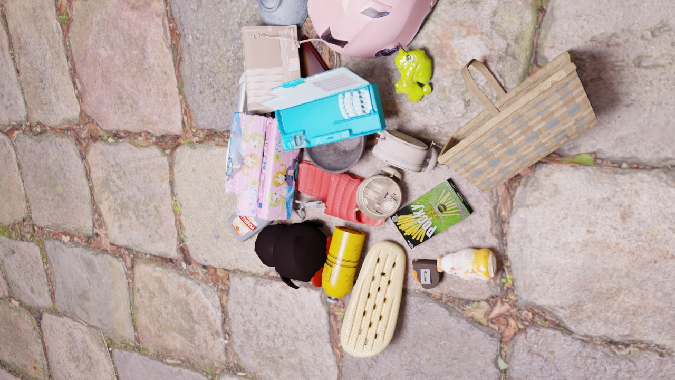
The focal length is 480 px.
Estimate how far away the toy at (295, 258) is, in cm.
110.6
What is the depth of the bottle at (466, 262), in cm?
94.1
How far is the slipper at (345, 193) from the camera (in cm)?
105.3
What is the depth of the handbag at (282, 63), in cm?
102.1
